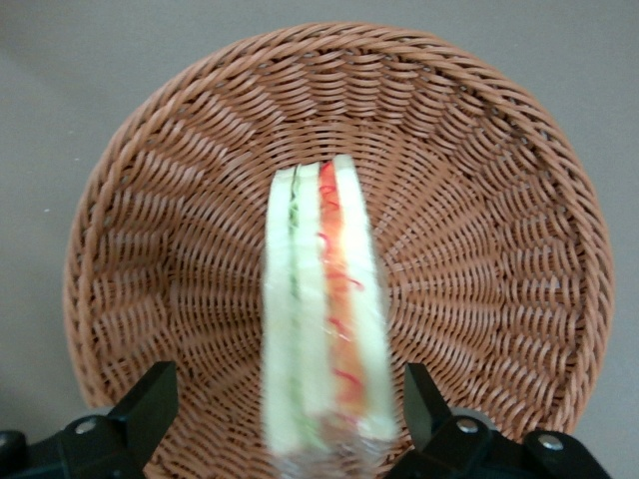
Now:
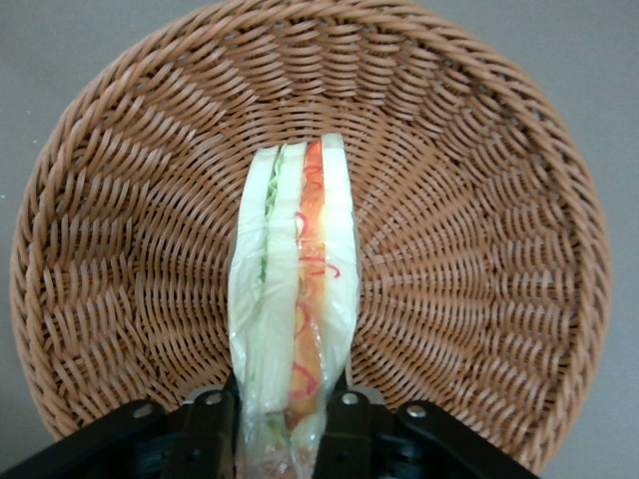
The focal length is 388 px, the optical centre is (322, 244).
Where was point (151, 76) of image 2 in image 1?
[192, 102]
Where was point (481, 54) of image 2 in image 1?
[494, 80]
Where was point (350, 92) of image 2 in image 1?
[371, 112]
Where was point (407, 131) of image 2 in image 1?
[423, 147]
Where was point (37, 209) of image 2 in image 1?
[88, 223]
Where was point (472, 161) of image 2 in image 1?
[484, 175]
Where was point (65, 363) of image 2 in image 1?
[112, 365]
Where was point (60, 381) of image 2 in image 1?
[108, 382]
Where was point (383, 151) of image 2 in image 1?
[401, 166]
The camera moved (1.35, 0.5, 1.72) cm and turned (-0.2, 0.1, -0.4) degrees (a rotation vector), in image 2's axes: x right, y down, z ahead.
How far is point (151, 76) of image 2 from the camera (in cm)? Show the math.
Same point in image 1: (192, 102)
Lens distortion: small
Corrected for the turn = (192, 102) rotated by (0.2, -0.1, 0.4) degrees = (192, 99)
Parallax in x = 192 - 151 = 41 px
Pixels from centre = 192 - 322 = -130 px
Depth = (focal length × move right - pixels from centre × move ahead) / parallax = (388 × 1.35 - (-130) × 1.72) / 41 = (523.8 - (-223.6)) / 41 = 747.4 / 41 = 18.2 cm
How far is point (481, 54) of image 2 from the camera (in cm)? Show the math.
Same point in image 1: (494, 80)
Lens distortion: small
Corrected for the turn = (494, 80) rotated by (0.2, -0.1, 0.4) degrees = (495, 80)
Parallax in y = 80 - 54 = 26 px
Pixels from centre = 80 - 244 = -164 px
Depth = (focal length × move down - pixels from centre × move ahead) / parallax = (388 × 0.5 - (-164) × 1.72) / 26 = (194 - (-282.08)) / 26 = 476.08 / 26 = 18.3 cm
